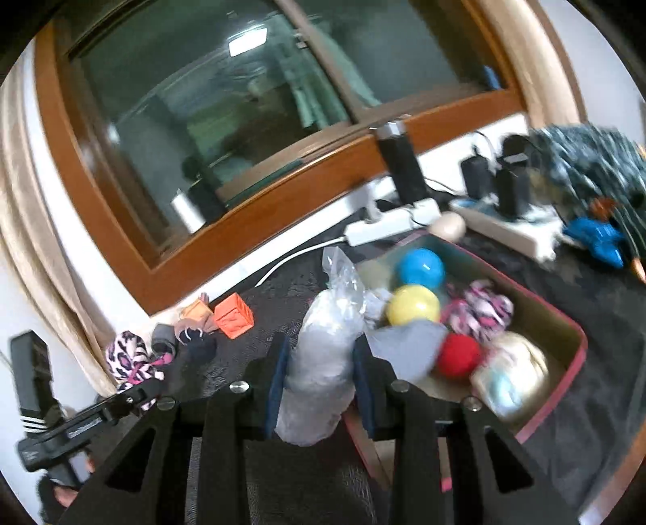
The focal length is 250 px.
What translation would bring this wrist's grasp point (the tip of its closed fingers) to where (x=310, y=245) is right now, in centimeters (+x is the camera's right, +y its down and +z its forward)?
(-1.8, -10.8, 46.1)

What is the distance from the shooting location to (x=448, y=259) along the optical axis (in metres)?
0.26

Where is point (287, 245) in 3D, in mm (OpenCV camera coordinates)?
(-77, -76, 627)

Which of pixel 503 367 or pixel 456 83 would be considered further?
pixel 456 83

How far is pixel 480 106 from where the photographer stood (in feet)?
1.86

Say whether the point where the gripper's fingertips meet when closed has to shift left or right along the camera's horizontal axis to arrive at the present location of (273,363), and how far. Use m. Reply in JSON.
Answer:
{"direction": "left", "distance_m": 0.019}

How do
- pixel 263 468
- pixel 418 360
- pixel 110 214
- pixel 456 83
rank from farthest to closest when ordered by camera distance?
pixel 456 83
pixel 110 214
pixel 263 468
pixel 418 360

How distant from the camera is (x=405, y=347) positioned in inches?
6.91

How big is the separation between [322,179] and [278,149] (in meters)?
0.31

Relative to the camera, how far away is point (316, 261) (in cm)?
49.8

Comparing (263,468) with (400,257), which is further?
(400,257)

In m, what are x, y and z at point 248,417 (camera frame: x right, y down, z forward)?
(-0.022, 0.045, 0.067)

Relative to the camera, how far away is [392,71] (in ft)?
1.98

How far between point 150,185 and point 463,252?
82.9cm

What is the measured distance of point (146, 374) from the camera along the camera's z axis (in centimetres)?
18.1

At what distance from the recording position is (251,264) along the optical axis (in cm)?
62.2

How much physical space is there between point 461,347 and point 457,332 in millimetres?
25

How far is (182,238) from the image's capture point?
60.2cm

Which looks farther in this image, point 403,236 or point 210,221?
point 210,221

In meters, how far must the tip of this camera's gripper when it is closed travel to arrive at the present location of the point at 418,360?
0.09

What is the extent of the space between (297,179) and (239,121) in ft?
1.34

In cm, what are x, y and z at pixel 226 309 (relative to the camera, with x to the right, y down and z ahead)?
(-15.7, 5.8, 40.7)

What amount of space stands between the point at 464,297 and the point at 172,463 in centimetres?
25.6

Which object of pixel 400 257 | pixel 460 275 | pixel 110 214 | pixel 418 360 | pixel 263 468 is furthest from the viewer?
pixel 110 214

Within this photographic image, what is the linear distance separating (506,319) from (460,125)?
0.73m

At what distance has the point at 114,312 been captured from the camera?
56.9 cm

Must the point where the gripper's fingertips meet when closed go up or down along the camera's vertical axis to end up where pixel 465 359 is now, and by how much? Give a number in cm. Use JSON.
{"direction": "down", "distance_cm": 3.0}
